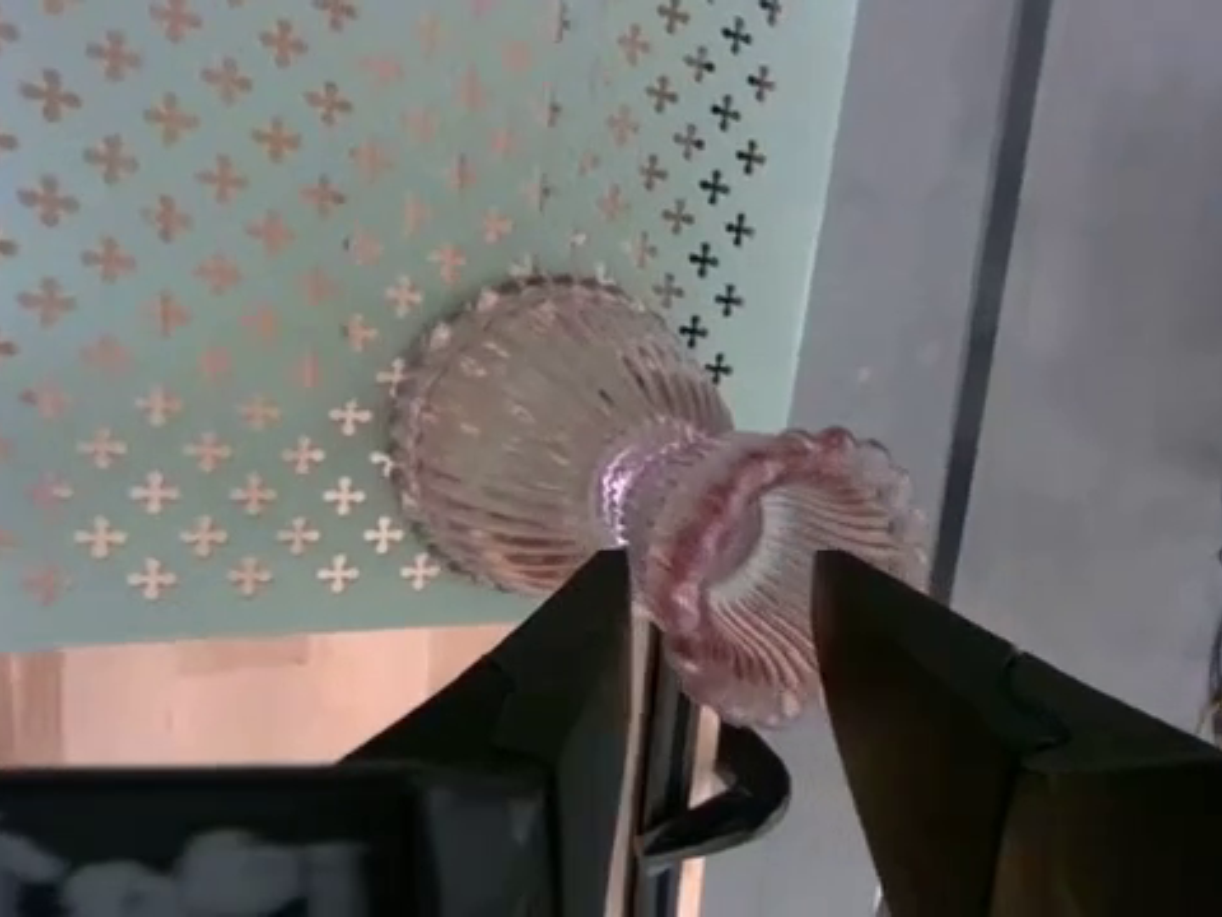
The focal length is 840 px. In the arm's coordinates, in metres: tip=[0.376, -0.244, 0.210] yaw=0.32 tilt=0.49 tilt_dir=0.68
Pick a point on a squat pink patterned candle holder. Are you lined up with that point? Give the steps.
Squat pink patterned candle holder: at (571, 449)
Where the gripper would land: (740, 597)
Offset right in the picture: about -0.005 m
Offset up in the picture: about 0.012 m
Picture right, in the arm's axes = (cos(yaw), sin(yaw)) = (cos(0.32), sin(0.32)) = (0.949, 0.315)
Picture up, in the arm's axes = (-sin(yaw), cos(yaw)) = (-0.315, 0.949)
Move = offset right * picture right + offset up * picture up = -0.005 * (0.949, 0.315) + 0.012 * (-0.315, 0.949) = (-0.009, 0.010) m
Goal = tip + move = (0.376, -0.244) + (-0.009, 0.010) = (0.367, -0.234) m
Distance to move = sqrt((-0.009)^2 + 0.010^2) = 0.013 m
Lined up (within 0.02 m)? 0.013 < 0.02, so yes
